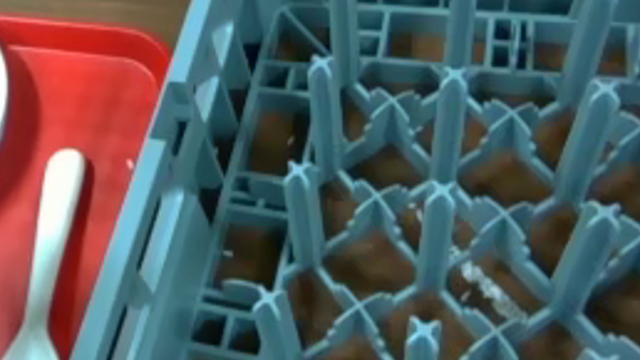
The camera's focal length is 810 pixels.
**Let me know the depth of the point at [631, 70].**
42.2 centimetres

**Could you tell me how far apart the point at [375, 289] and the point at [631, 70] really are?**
16.4 centimetres

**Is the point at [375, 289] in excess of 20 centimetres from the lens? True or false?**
true

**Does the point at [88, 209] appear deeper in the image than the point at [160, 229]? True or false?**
true

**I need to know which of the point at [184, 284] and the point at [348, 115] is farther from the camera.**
the point at [348, 115]

